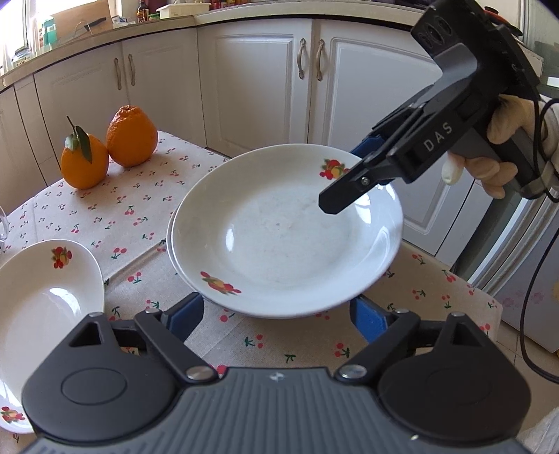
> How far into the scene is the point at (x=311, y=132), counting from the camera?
Looks like 877 millimeters.
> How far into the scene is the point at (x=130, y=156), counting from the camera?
Looks like 323 millimeters.
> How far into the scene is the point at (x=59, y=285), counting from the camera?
Looks like 179 millimeters.
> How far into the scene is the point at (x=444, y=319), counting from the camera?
Looks like 175 millimeters.
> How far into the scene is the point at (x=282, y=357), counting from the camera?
Looks like 159 millimeters.
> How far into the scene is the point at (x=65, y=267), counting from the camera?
Looks like 182 millimeters.
